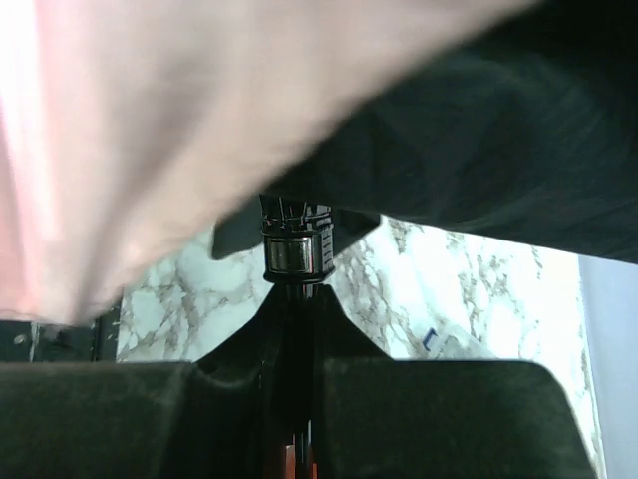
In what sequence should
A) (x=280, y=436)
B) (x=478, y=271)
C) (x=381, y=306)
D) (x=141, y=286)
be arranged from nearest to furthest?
(x=280, y=436) < (x=141, y=286) < (x=381, y=306) < (x=478, y=271)

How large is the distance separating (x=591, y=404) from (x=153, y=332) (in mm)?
676

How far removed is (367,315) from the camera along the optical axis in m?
0.56

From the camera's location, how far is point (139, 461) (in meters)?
0.03

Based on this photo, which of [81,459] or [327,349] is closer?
[81,459]

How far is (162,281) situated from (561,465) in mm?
521

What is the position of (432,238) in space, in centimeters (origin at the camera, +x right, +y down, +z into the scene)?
(17.2, -0.6, 61.1)

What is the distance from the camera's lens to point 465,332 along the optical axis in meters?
0.59

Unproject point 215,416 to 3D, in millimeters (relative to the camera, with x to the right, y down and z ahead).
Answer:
(-11, 18, 39)

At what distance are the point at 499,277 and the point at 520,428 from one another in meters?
0.66

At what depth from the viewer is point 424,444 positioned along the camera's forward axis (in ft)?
0.10

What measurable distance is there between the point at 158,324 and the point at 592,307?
681 mm

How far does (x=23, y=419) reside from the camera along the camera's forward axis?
0.03 m

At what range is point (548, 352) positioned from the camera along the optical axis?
62.2 centimetres

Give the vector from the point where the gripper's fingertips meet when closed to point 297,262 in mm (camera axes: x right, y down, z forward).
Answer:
(-1, -14, -39)

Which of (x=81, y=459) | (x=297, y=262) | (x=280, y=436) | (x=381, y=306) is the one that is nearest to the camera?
(x=81, y=459)

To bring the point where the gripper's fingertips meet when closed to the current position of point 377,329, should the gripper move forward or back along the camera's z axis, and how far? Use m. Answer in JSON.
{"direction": "forward", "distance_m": 0.409}

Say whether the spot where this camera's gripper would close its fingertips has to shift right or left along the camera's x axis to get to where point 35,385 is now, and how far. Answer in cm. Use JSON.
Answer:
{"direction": "left", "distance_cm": 1.8}

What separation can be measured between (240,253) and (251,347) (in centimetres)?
45.5

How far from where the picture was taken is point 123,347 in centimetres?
47.3

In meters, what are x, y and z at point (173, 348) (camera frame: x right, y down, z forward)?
(-0.185, 0.134, 0.487)

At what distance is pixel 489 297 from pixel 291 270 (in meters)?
0.58

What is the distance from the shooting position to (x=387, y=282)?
57.7 centimetres

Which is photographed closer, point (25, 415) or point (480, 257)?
point (25, 415)

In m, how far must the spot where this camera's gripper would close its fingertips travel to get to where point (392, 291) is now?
0.44

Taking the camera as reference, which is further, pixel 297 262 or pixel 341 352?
pixel 297 262

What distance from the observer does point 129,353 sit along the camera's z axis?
18.62 inches
